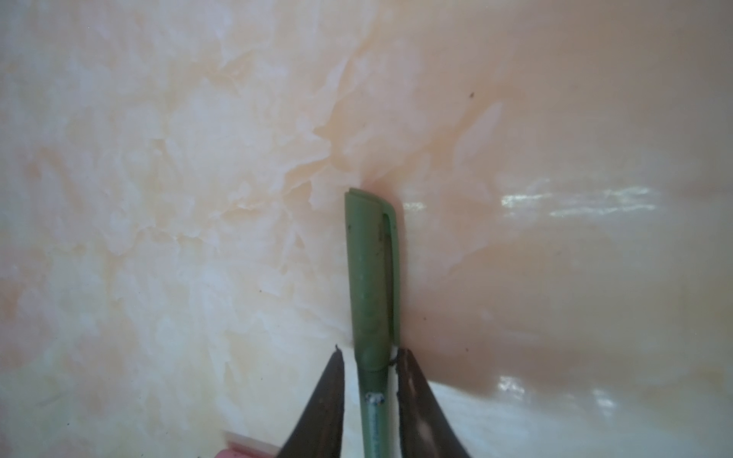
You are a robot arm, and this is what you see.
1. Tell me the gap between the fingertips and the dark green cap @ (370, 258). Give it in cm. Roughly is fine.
4 cm
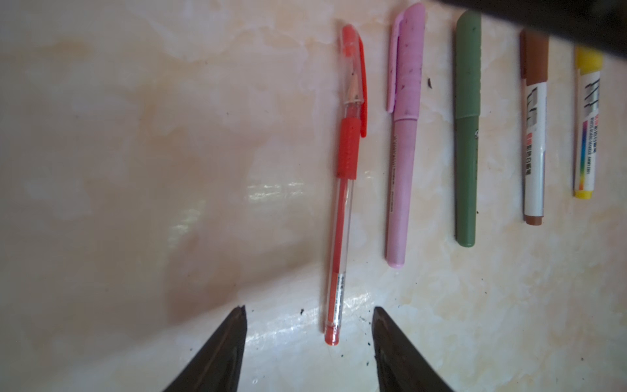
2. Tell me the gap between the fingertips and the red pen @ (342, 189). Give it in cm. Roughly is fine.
6 cm
